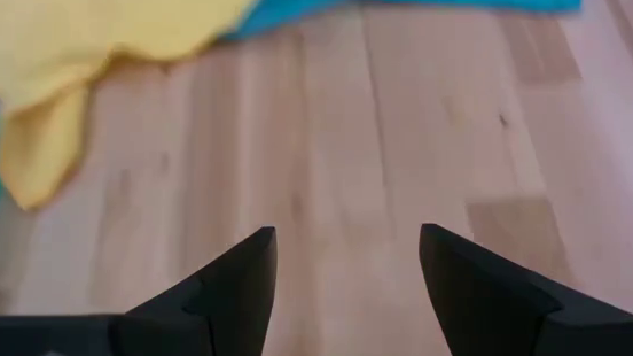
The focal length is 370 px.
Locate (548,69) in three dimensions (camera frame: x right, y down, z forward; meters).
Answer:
(0.152, -0.071, 0.243)

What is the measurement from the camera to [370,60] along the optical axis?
0.257 metres

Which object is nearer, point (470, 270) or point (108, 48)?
point (470, 270)

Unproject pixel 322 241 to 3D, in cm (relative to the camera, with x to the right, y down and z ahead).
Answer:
(0.3, 3.6, 20.9)

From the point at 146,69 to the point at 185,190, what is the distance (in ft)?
0.351

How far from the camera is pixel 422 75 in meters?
0.249

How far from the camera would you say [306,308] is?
196 mm

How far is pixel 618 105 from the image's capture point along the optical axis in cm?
22.9

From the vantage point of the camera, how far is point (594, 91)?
0.234m

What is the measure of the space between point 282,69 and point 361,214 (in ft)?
0.388

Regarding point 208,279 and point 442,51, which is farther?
point 442,51

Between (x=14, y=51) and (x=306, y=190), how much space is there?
0.883ft

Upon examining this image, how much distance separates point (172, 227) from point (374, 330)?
0.129 m

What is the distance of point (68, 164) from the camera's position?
0.237 meters

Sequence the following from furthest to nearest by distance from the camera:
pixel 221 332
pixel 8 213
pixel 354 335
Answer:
pixel 8 213 → pixel 354 335 → pixel 221 332

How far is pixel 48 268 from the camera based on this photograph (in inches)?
8.51

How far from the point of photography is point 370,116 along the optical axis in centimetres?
24.0

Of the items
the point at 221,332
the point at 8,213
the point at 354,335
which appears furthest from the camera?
the point at 8,213

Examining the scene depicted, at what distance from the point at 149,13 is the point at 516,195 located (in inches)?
11.66

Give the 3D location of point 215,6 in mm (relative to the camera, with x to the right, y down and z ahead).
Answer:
(-79, -134, 288)

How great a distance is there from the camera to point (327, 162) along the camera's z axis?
0.229 m

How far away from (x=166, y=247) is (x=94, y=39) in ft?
0.619

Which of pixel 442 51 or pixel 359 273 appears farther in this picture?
pixel 442 51
